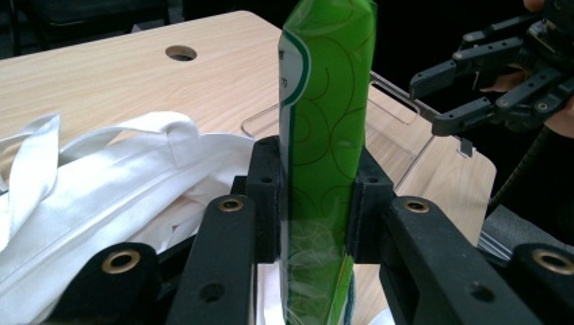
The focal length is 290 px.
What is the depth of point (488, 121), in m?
0.22
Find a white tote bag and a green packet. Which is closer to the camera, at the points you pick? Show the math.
White tote bag: pixel (92, 191), depth: about 20.2 cm
Green packet: pixel (329, 29), depth: about 6.7 cm
Depths: 6.7 < 20.2
Closer: green packet
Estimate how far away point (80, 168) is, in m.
0.21
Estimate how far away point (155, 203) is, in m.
0.23
